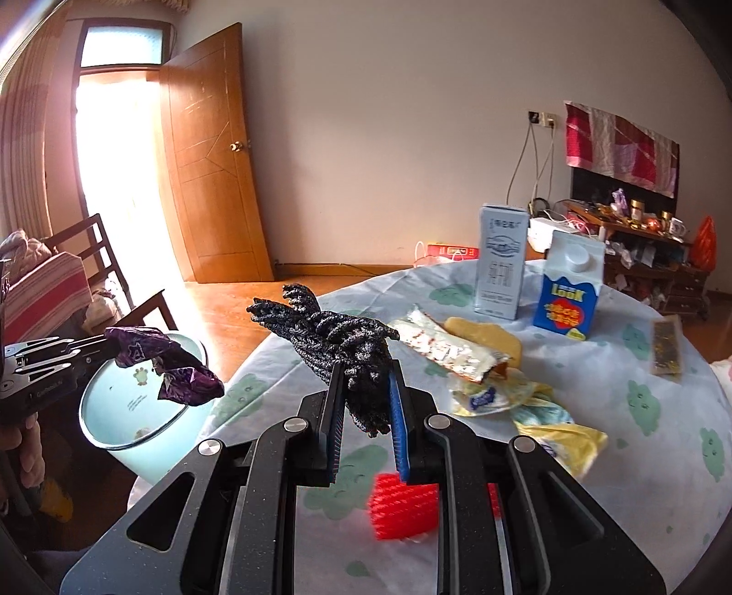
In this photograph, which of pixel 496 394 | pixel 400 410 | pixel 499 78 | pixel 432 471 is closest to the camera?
pixel 432 471

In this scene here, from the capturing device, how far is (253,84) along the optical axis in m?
1.34

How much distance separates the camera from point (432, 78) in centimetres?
116.0

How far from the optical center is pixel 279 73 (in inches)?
50.61

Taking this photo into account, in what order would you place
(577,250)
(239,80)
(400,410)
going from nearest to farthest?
(400,410), (577,250), (239,80)

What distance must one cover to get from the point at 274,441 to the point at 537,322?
318mm

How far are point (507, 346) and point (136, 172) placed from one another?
383.3 centimetres

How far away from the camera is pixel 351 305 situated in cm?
35.1

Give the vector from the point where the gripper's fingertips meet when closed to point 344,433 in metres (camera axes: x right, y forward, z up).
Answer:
(-0.015, 0.071, -0.066)

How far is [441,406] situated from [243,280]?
2011 millimetres

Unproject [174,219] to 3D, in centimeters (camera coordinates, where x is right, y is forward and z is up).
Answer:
(-150.9, 183.6, 65.2)

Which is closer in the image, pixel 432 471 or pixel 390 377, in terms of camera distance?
pixel 432 471

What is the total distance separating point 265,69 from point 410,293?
6.075 feet

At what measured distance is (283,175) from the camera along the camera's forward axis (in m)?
1.64

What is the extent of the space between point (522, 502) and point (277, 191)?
75.51 inches

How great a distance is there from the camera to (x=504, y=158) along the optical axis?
1285mm

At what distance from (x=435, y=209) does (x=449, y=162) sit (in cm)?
29.5

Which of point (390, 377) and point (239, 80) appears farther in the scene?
point (239, 80)

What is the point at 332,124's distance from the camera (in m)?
1.42

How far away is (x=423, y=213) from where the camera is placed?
1.58 metres

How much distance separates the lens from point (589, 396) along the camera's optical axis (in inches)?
7.25

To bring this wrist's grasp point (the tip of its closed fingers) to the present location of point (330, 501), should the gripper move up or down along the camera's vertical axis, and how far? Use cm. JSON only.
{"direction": "down", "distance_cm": 9.4}

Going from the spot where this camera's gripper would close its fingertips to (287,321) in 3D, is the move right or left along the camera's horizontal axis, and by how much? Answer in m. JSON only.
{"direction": "left", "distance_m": 0.037}

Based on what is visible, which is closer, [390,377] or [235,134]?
[390,377]

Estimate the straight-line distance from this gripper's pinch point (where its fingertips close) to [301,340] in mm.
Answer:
35

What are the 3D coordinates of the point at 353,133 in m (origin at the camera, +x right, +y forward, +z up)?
(-0.047, 1.431, 0.960)

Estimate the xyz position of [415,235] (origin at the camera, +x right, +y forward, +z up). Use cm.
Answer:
(32.3, 166.6, 39.3)
